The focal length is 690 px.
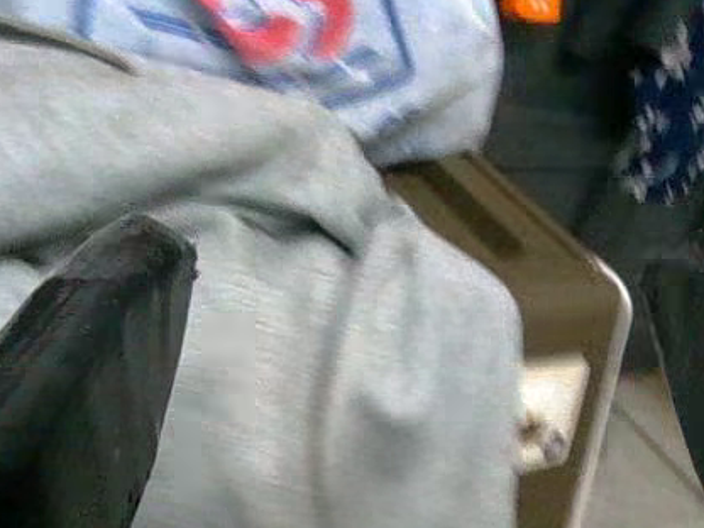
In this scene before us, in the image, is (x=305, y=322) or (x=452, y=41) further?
(x=452, y=41)

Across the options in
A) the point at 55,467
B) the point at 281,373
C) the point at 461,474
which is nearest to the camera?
the point at 55,467

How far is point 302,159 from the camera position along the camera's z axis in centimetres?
21.9

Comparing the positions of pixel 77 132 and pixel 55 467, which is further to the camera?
pixel 77 132

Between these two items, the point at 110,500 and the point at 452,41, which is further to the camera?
the point at 452,41

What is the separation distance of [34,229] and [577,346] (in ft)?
0.69

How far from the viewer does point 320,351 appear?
0.632ft

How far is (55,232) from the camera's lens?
189mm

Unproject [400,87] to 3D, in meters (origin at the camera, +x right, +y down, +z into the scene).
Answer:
(0.023, -0.083, 0.316)

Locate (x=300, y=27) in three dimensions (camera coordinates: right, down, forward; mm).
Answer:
(-21, -97, 277)

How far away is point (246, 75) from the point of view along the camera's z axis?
27.7 centimetres

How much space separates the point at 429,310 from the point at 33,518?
0.525ft

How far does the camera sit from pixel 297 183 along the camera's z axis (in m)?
0.21

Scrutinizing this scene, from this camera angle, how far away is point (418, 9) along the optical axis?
0.31 metres

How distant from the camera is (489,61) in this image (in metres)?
0.35

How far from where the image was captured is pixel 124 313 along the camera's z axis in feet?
0.24

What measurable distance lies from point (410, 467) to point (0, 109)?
6.12 inches

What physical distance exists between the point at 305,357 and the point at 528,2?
64.5 centimetres

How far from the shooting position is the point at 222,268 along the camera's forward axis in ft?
0.64

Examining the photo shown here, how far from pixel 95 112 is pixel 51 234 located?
0.128ft

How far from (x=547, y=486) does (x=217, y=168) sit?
20.8 cm

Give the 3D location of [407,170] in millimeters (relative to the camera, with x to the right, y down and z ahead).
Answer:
(30, -51, 368)

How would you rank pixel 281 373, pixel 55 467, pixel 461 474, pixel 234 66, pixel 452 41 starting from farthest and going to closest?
pixel 452 41 → pixel 234 66 → pixel 461 474 → pixel 281 373 → pixel 55 467
